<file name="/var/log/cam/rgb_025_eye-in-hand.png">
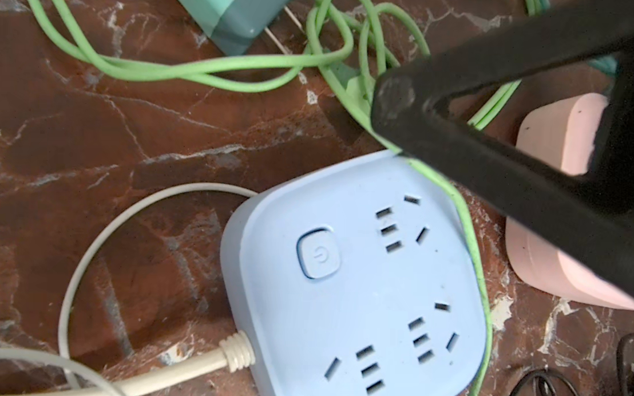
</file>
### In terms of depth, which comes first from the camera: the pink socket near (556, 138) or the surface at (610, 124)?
the surface at (610, 124)

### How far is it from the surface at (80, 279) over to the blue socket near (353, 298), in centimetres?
10.0 centimetres

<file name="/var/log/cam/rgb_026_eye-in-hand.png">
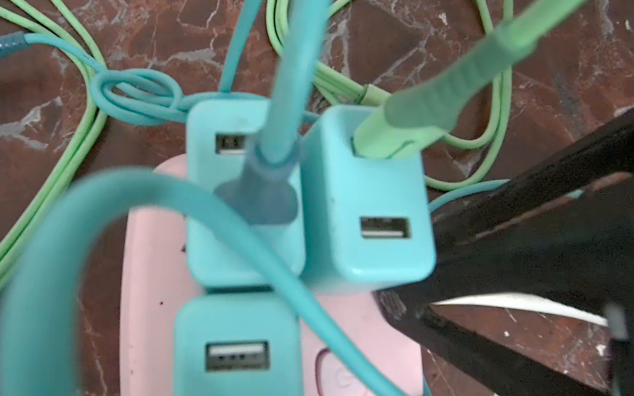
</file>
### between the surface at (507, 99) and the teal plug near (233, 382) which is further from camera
the surface at (507, 99)

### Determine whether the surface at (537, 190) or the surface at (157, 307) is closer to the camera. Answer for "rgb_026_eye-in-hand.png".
the surface at (157, 307)

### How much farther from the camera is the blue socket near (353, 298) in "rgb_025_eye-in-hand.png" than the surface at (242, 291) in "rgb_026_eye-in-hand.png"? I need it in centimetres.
6.8 centimetres

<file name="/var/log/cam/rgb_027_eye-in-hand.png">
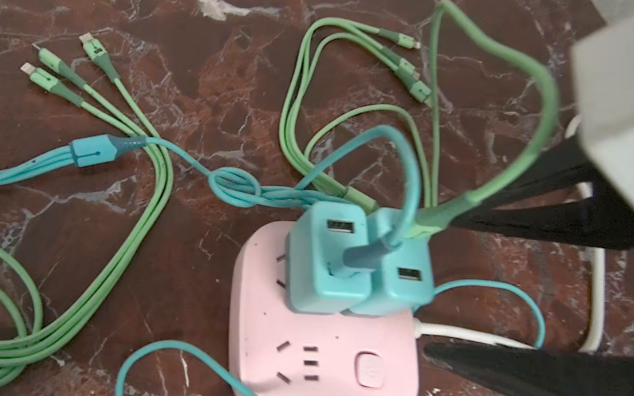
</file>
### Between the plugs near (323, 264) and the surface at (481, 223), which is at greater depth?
the surface at (481, 223)

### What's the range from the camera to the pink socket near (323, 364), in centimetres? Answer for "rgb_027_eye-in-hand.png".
19.3 centimetres

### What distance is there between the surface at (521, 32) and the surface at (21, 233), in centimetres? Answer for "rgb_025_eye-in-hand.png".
15.6 centimetres

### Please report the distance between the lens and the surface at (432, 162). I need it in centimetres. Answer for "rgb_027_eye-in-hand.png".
31.6 centimetres

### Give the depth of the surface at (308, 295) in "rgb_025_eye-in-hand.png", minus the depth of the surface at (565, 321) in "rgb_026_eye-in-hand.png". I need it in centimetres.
-5.2 centimetres

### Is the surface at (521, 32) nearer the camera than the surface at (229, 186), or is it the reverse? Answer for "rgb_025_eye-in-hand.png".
the surface at (521, 32)

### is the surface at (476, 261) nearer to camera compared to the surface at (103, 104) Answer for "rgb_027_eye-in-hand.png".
no

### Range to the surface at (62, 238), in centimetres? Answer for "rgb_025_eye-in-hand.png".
12.6 centimetres

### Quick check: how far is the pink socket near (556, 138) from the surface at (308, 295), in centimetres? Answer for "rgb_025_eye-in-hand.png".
16.0 centimetres

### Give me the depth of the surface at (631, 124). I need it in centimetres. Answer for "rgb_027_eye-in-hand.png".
8.3 centimetres

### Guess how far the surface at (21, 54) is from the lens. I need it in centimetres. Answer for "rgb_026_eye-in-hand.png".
15.2 centimetres

